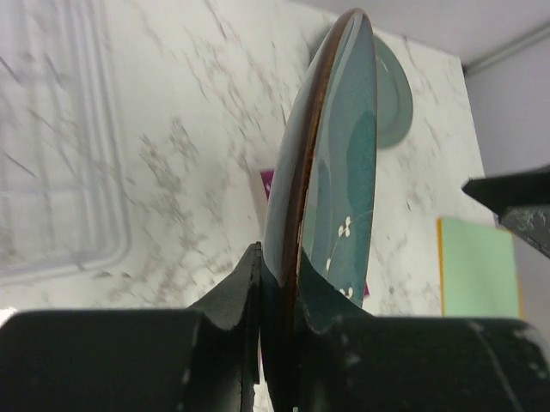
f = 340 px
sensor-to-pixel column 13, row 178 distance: 30.7 cm
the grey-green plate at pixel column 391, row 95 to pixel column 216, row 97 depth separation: 16.5 cm
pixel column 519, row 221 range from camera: 23.5 cm
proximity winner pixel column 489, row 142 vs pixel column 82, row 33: pixel column 82, row 33
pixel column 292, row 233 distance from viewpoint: 9.3 cm
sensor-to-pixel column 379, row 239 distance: 53.7 cm
